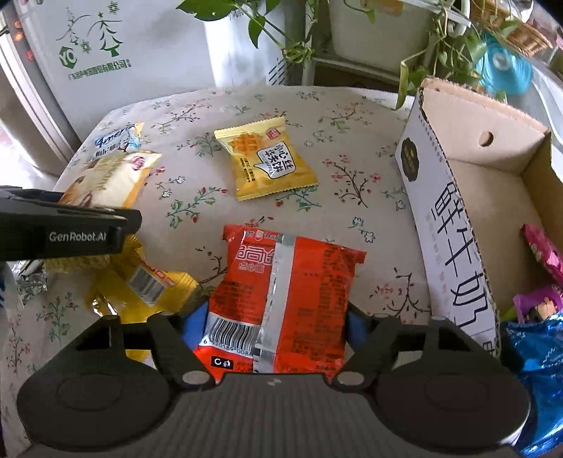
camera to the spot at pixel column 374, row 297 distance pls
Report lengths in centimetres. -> 16 centimetres
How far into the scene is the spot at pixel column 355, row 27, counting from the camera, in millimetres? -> 374 millimetres
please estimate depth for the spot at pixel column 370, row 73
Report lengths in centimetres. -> 44 centimetres
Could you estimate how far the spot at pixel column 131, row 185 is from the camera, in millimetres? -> 178 millimetres
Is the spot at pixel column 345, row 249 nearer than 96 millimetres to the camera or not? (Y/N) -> N
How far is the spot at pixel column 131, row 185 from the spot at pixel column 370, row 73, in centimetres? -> 51 centimetres
